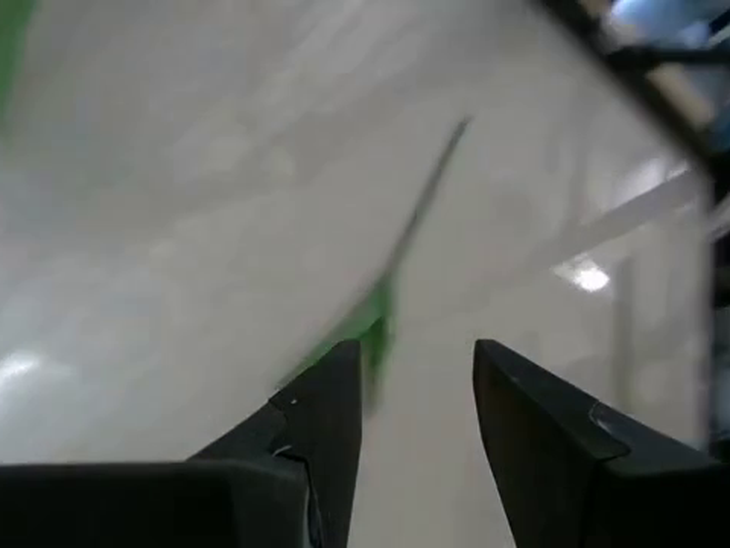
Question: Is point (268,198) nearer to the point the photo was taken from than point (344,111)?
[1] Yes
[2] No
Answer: [1] Yes

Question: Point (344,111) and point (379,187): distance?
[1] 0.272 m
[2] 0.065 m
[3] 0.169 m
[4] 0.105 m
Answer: [2] 0.065 m

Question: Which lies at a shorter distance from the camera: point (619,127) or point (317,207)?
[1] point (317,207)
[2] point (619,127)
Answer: [1] point (317,207)

